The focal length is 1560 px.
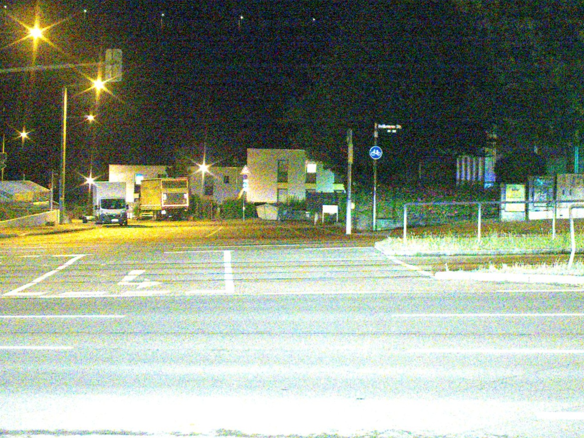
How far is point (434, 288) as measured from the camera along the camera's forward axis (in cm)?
2081

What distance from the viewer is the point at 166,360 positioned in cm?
1335

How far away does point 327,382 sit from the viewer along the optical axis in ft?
39.9

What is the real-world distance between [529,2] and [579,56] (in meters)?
2.75

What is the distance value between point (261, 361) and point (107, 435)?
3980mm

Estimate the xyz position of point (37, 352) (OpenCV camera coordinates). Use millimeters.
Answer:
(-2271, 1179, 13987)

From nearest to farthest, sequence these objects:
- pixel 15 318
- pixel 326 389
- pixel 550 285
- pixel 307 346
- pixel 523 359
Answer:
pixel 326 389, pixel 523 359, pixel 307 346, pixel 15 318, pixel 550 285

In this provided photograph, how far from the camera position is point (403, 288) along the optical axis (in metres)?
20.9

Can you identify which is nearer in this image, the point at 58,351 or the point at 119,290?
the point at 58,351

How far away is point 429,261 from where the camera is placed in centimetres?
2803

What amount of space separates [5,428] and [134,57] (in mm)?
40690

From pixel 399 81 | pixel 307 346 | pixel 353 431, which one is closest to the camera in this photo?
pixel 353 431

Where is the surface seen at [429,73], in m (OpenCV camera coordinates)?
(4.85, -5.09, 54.64)

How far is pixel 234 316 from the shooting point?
1755 centimetres

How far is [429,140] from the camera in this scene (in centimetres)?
5611

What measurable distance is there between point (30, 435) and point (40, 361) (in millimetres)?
3873

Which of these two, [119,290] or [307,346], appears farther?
[119,290]

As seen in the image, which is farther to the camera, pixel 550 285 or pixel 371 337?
pixel 550 285

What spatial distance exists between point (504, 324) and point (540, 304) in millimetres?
2267

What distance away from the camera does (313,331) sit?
1581 cm

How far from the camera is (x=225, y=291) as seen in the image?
21.1m

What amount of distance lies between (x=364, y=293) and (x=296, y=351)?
609 cm

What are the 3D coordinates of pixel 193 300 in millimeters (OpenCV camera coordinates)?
(-1246, 1022, 19703)
